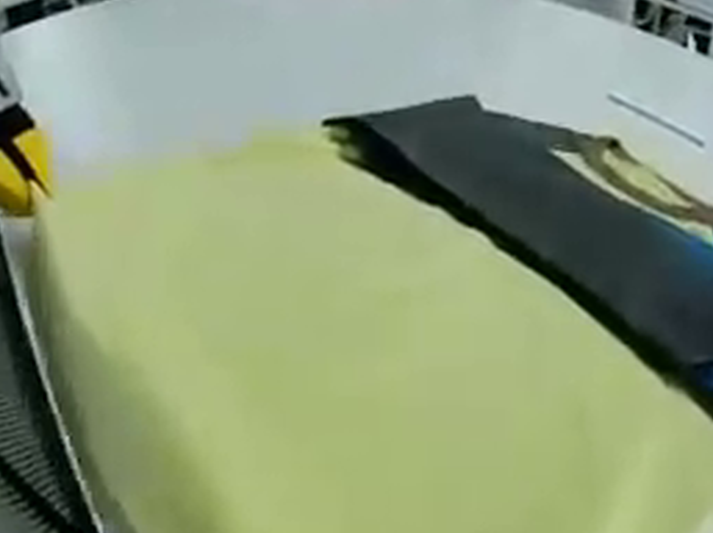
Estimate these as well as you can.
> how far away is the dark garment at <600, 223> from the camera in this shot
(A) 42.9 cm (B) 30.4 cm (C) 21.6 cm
B
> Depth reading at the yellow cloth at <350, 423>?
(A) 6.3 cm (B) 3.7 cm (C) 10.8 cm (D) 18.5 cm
D
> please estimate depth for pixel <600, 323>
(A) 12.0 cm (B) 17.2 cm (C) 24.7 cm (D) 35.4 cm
C
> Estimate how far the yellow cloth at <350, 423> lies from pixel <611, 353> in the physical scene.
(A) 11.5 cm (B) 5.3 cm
A
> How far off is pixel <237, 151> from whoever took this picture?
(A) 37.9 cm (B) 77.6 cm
A
